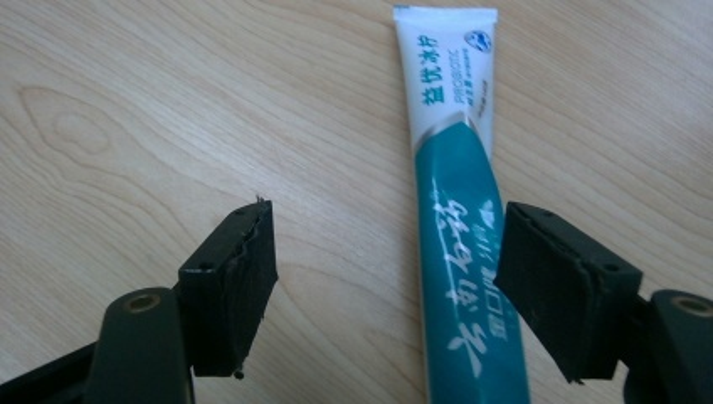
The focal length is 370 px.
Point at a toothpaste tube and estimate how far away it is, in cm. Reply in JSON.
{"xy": [446, 36], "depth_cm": 15.3}
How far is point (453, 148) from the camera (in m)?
0.129
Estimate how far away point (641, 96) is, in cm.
17.1
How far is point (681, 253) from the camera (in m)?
0.148
